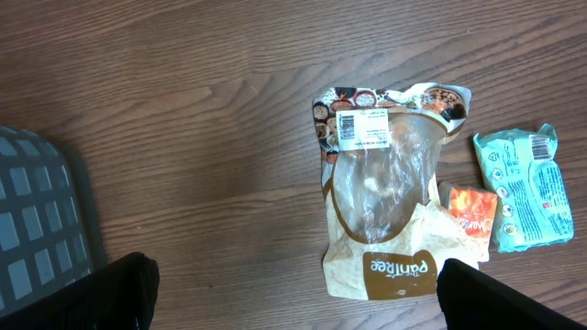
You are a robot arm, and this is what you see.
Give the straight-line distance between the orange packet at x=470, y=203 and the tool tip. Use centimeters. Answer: Right now, the orange packet at x=470, y=203 is 26.4 cm from the gripper tips.
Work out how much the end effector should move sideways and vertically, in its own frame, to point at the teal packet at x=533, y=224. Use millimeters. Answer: The in-plane displacement from the gripper axis to the teal packet at x=533, y=224 amounts to 235 mm to the right and 107 mm down.
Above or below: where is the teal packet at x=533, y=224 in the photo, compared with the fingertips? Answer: The teal packet at x=533, y=224 appears above the fingertips in the photo.
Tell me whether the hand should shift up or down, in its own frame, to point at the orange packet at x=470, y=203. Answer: In the end effector's frame, pointing straight at the orange packet at x=470, y=203 requires the gripper to move down.
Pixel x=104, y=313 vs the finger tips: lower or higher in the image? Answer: In the image, pixel x=104, y=313 appears lower than the finger tips.
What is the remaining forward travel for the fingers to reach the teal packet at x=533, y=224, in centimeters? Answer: The axial distance from the jaws to the teal packet at x=533, y=224 is 16.5 cm.
